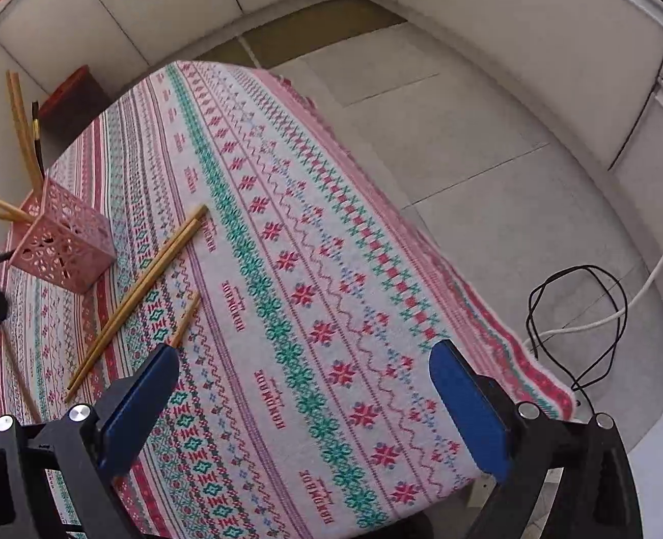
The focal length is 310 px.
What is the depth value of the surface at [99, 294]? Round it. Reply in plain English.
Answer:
0.25 m or so.
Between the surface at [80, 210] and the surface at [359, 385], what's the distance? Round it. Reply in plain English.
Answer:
~0.30 m
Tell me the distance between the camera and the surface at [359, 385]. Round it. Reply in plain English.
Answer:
Around 0.17 m.
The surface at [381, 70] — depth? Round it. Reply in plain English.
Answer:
Looks like 0.65 m.
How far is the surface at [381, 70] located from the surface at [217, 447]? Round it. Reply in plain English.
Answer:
Around 0.80 m, point to point.
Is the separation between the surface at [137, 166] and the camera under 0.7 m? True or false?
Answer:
true
